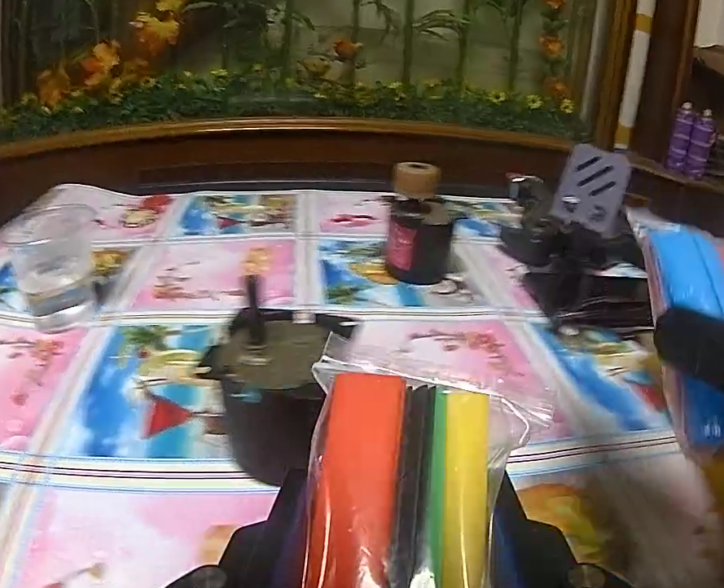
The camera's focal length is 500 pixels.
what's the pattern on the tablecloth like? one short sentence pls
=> it's a grid of printed panels, some pink with branches and others showing blue beach scenes.
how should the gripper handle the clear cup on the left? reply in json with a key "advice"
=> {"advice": "grip it gently and keep it upright, since there's clear liquid inside that could spill"}
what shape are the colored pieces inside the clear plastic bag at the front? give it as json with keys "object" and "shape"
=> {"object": "colored pieces in clear bag", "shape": "long flat strips"}
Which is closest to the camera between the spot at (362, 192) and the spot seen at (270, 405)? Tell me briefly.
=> The nearer one is the spot seen at (270, 405).
